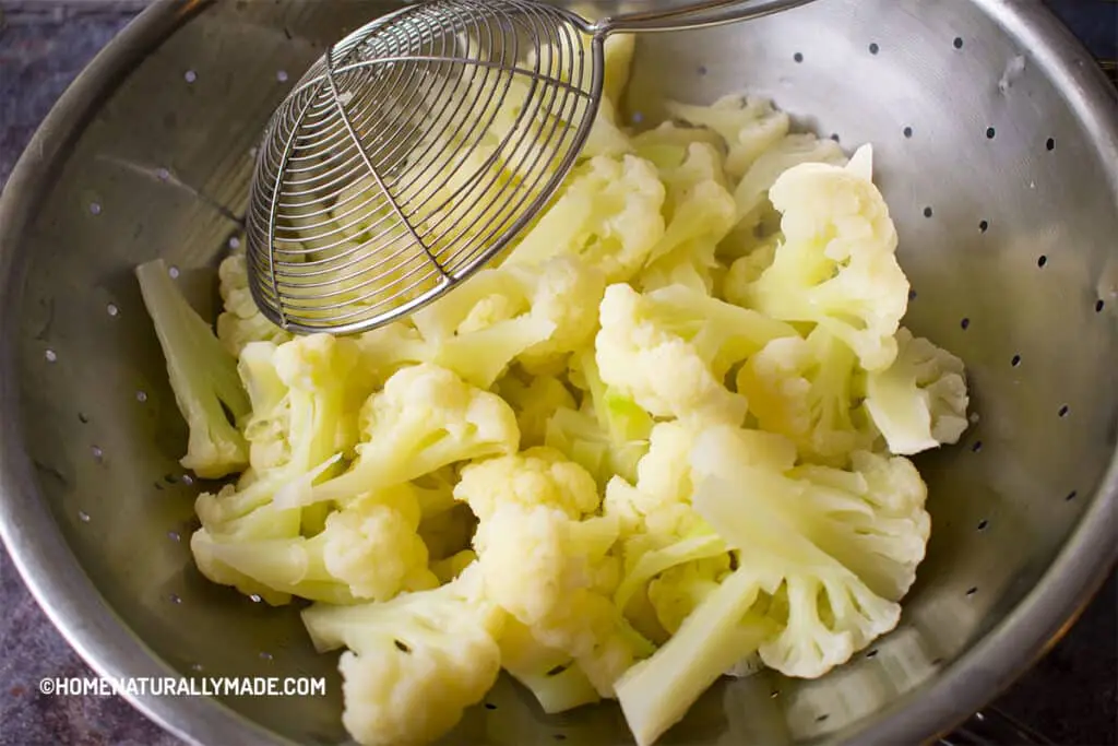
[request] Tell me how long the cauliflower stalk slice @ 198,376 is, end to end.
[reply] 2.3 inches.
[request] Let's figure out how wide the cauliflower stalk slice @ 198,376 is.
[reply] 0.7 inches.
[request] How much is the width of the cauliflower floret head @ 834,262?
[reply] 1.6 inches.
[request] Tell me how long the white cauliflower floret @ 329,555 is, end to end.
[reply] 2.1 inches.
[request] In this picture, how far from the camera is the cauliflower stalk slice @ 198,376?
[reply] 14.4 inches.
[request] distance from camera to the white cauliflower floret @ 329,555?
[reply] 13.1 inches.
